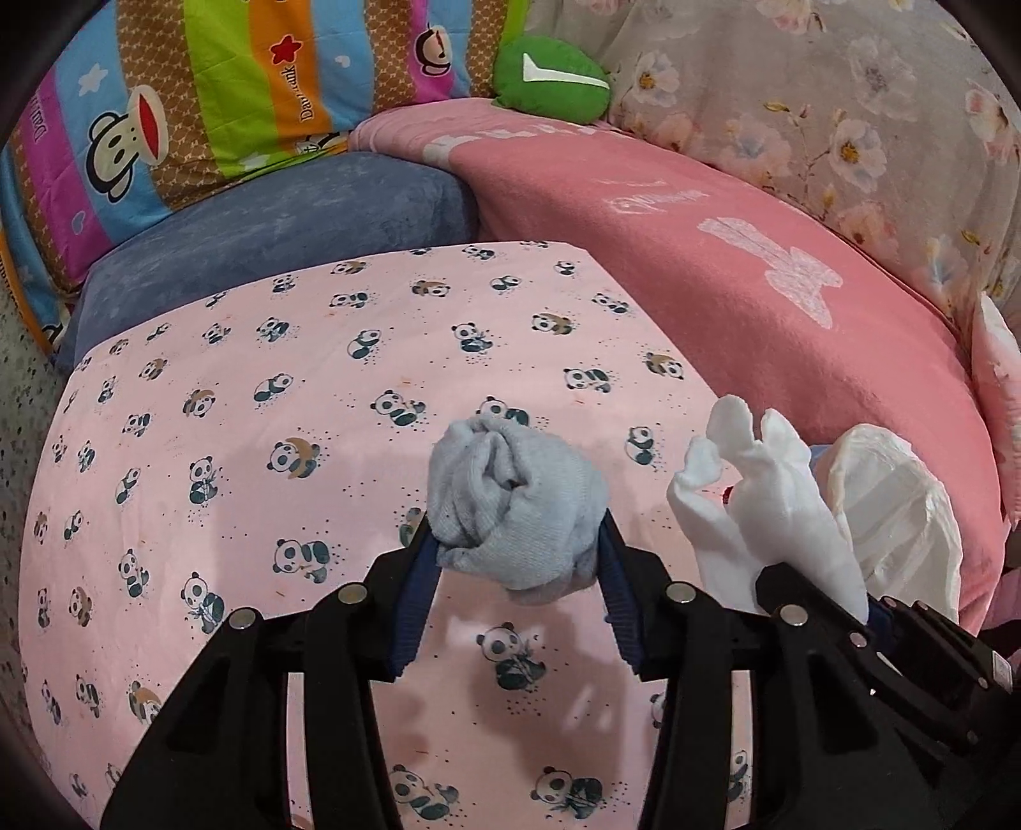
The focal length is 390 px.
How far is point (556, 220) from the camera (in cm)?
49.0
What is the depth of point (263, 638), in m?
0.060
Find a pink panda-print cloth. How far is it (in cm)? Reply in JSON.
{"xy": [268, 447], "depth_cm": 21.5}
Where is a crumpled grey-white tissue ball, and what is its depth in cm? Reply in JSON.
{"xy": [514, 505], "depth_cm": 8.9}
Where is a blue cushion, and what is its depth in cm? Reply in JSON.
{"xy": [288, 224], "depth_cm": 44.2}
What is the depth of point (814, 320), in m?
0.338
